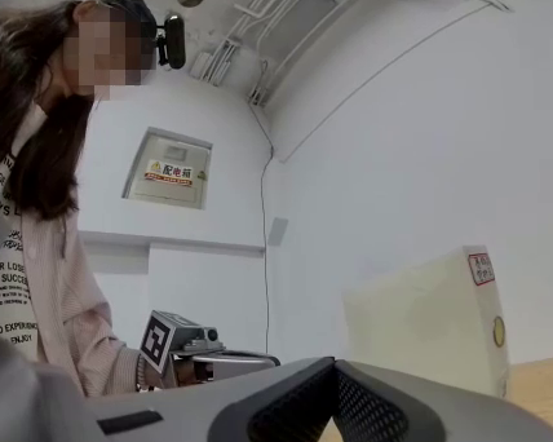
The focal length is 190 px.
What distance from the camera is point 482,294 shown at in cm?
9.2

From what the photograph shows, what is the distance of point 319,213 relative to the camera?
3.195 feet

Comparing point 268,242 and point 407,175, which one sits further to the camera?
point 268,242

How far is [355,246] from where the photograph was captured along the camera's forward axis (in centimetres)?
75.4

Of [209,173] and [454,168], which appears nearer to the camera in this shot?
[454,168]

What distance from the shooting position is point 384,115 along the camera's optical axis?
741 mm

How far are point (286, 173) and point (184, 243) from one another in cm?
75.3

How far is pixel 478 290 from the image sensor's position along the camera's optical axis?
9.3 cm

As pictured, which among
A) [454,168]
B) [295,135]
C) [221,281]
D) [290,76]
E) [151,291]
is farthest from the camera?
[290,76]

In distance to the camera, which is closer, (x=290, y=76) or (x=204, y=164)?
(x=204, y=164)

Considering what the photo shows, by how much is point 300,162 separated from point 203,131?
2.349 feet

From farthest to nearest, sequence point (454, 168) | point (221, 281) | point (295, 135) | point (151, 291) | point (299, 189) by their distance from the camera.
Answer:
point (295, 135) → point (299, 189) → point (221, 281) → point (151, 291) → point (454, 168)

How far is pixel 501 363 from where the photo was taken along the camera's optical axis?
6.2 cm

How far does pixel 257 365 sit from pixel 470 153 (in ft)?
2.544

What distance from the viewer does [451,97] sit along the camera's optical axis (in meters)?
0.489

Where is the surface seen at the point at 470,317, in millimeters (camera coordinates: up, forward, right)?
(-73, 92, 151)

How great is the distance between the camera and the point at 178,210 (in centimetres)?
107.4

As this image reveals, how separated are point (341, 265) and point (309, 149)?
0.729 meters

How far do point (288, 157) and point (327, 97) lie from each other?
452 millimetres

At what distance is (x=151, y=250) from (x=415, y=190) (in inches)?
47.13

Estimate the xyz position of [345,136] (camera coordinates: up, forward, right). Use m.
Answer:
(0.438, 0.923, 0.325)

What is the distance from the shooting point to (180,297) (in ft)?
2.982

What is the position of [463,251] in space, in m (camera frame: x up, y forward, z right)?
(-0.019, 0.109, 0.147)
